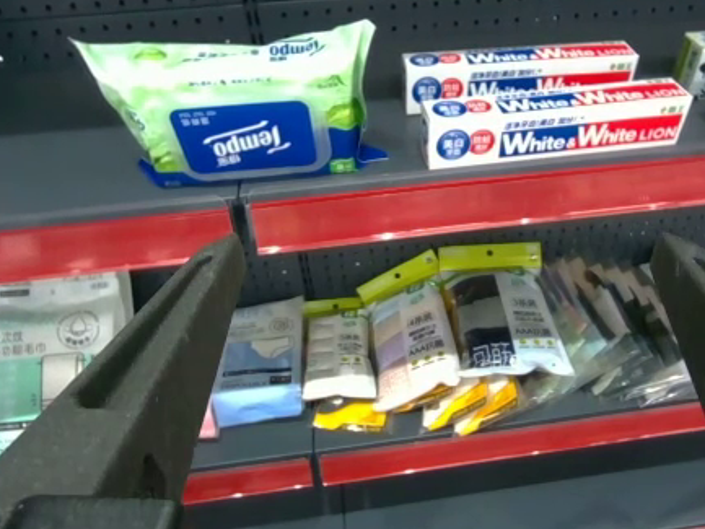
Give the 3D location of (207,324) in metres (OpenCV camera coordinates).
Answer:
(-0.028, 0.012, 0.108)

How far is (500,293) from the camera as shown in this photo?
740mm

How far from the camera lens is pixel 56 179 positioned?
45.5cm

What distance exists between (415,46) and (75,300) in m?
0.54

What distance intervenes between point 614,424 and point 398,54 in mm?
540

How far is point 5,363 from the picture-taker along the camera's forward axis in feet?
2.40

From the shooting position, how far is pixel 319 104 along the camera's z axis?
379 mm

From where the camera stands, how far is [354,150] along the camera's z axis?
0.41m

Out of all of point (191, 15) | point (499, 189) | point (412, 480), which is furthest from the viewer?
point (412, 480)

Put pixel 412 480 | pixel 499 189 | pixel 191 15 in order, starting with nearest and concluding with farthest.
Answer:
pixel 499 189, pixel 191 15, pixel 412 480

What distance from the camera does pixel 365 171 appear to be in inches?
16.57

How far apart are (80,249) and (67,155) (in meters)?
0.11

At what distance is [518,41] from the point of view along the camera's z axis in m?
0.62

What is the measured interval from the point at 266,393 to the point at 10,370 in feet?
1.07

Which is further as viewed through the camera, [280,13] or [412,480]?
[412,480]

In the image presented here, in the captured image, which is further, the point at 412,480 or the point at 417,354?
the point at 412,480

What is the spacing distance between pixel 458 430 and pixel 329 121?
1.502 feet

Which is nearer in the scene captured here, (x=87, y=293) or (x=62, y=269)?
(x=62, y=269)

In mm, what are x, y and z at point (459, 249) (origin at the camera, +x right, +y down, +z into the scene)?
(161, -22, 812)

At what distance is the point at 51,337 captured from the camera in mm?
731

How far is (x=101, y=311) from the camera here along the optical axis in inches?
29.24

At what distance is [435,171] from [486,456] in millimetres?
441

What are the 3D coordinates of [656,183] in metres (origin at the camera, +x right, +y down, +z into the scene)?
(0.243, -0.066, 0.415)
